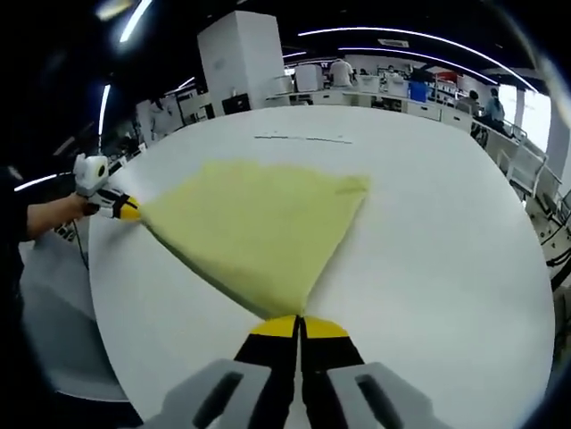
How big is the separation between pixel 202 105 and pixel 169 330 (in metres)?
4.02

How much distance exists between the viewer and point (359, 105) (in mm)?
2316

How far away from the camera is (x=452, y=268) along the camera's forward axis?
129 millimetres

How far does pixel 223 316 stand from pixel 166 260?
11.9cm

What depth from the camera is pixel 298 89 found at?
2027 mm

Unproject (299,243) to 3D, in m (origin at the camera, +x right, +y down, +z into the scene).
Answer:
(0.005, 0.014, 0.171)

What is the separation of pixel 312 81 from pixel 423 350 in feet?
8.69

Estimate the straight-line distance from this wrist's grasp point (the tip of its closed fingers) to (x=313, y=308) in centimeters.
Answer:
1.2

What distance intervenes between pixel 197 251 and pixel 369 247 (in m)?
0.18

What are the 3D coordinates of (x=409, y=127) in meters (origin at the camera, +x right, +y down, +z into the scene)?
(0.380, -0.329, 0.466)

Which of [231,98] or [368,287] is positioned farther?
[231,98]

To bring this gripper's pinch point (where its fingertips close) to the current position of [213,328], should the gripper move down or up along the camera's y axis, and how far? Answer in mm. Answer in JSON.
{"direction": "down", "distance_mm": 30}

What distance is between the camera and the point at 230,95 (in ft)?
7.78

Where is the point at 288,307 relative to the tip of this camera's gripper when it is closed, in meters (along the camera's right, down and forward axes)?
(-0.015, 0.006, 0.006)

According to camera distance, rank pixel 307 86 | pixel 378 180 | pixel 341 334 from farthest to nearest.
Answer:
pixel 307 86 → pixel 378 180 → pixel 341 334

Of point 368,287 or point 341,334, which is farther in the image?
point 368,287

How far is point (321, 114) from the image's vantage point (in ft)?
2.09

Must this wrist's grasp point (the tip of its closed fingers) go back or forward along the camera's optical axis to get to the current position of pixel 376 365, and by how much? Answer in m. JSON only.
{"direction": "back", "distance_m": 0.075}

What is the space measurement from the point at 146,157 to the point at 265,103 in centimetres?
229.1

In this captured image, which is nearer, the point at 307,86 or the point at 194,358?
the point at 194,358

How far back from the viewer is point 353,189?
23.6cm

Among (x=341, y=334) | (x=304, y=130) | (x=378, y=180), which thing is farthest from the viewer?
(x=304, y=130)

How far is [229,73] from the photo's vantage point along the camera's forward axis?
2.10 meters

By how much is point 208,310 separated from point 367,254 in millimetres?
153

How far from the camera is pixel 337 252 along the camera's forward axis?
0.555 feet

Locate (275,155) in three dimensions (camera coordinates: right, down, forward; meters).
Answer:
(-0.039, -0.148, 0.367)

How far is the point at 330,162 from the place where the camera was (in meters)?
0.31
